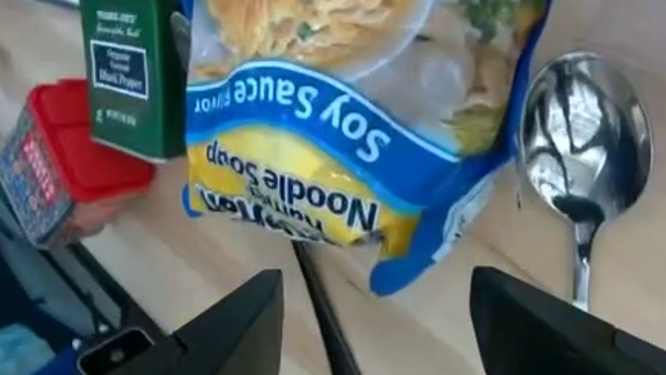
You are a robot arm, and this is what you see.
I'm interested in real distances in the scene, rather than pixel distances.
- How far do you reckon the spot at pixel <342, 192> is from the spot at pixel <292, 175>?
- around 1.7 centimetres
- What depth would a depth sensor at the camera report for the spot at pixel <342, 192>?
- around 13.7 centimetres
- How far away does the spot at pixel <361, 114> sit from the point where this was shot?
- around 13.2 centimetres
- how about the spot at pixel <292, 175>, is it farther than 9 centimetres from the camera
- yes
